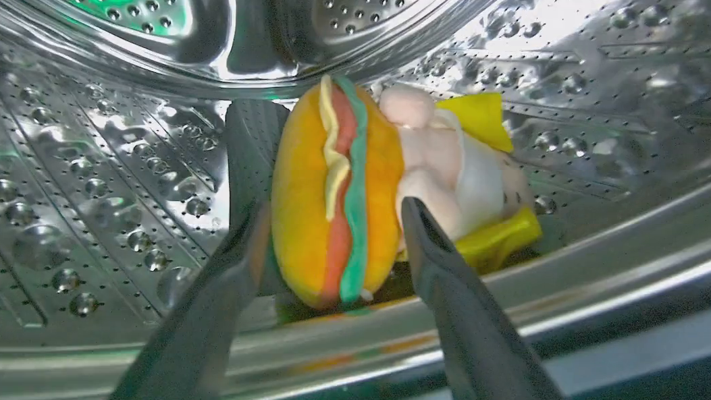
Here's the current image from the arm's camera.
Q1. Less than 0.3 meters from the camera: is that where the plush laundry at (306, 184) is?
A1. yep

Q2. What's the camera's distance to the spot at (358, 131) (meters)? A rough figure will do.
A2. 0.14

